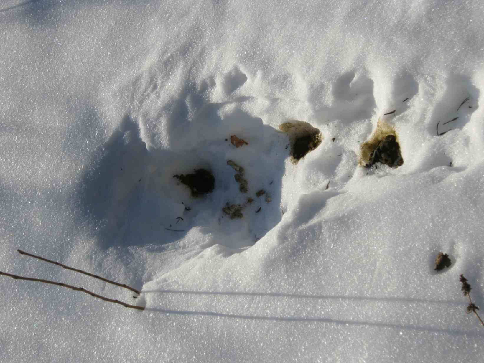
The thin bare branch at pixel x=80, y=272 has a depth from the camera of 67.0 cm.
